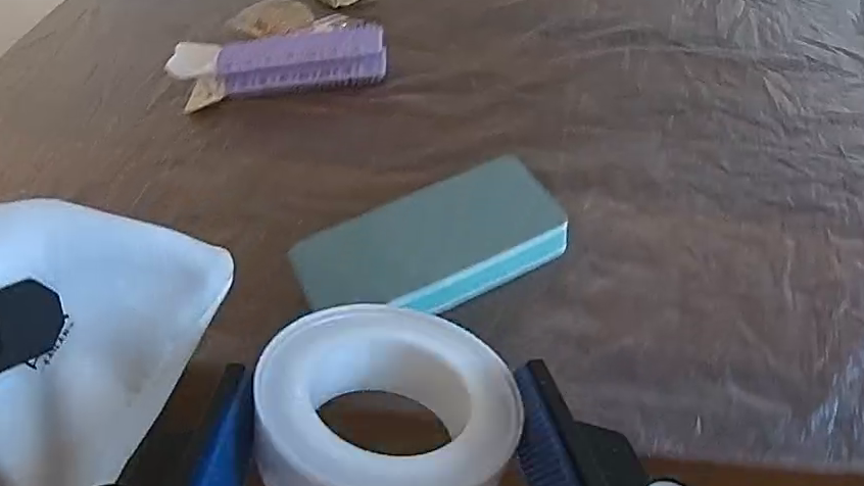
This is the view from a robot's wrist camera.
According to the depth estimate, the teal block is 8.1 inches from the camera.
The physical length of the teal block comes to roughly 3.5 inches.
